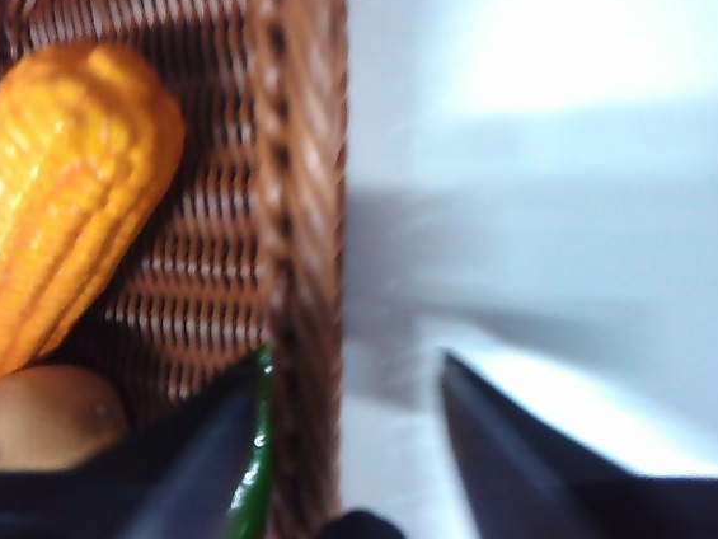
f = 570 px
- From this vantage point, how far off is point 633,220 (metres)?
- 0.144m.
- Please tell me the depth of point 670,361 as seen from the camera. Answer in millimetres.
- 146mm.
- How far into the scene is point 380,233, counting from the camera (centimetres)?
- 17.8cm.
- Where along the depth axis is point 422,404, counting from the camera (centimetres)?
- 17.9cm.
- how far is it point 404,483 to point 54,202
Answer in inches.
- 5.0in.
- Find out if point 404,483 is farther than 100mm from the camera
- No.
